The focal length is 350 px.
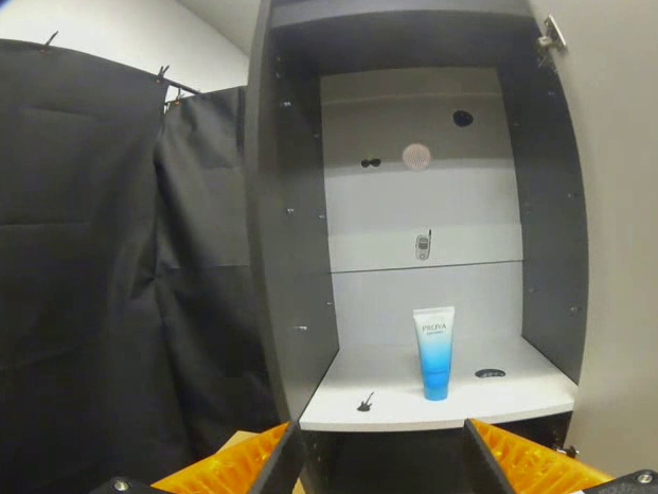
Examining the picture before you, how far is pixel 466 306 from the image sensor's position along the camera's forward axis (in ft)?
1.809

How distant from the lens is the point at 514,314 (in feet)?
1.751

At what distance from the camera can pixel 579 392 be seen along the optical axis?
290 millimetres

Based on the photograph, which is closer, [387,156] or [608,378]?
[608,378]

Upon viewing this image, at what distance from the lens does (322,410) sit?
0.367 metres

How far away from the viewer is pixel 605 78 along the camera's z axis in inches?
8.07

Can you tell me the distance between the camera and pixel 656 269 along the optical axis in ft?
0.584

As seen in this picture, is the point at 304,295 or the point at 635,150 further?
the point at 304,295

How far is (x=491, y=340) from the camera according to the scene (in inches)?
20.95

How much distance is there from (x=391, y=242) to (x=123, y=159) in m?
0.951

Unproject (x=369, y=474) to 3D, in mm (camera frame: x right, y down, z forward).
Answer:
(47, 408, 434)

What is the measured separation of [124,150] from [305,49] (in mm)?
818

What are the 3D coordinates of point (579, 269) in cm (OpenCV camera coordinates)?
(28.3, 2.3, 32.3)

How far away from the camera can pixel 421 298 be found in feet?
1.862

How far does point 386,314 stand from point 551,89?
47.8 centimetres

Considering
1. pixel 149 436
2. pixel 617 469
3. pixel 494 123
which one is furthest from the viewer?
pixel 149 436

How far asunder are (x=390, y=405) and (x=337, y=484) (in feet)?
0.717
